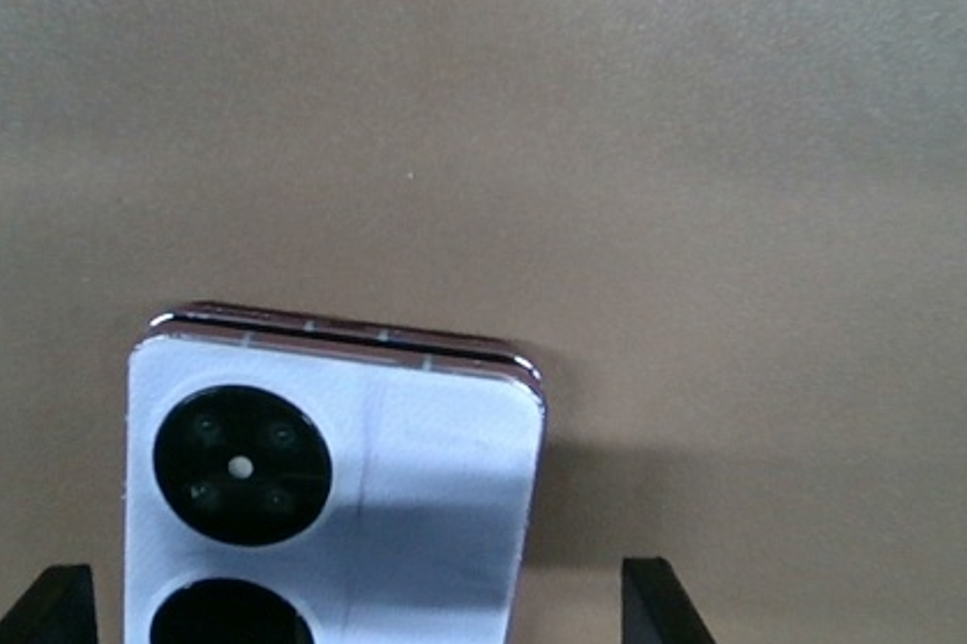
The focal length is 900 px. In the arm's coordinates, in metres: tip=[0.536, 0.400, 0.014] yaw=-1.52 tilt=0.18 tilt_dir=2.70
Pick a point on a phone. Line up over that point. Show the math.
Phone: at (333, 536)
Going straight down, the gripper lands at: (360, 572)
Error right in the picture: about -0.005 m
Error up in the picture: about 0.007 m
Picture right, in the arm's axes = (cos(yaw), sin(yaw)) = (cos(-1.52), sin(-1.52)) = (0.051, -0.999)
Picture up, in the arm's axes = (-sin(yaw), cos(yaw)) = (0.999, 0.051)
Move = error right * picture right + error up * picture up = -0.005 * (0.051, -0.999) + 0.007 * (0.999, 0.051) = (0.007, 0.005) m
New position = tip + move = (0.536, 0.400) + (0.007, 0.005) = (0.543, 0.405) m
Length of the move = sqrt(0.007^2 + 0.005^2) = 0.009 m
Already lined up (within 0.02 m)? 0.009 < 0.02, so yes
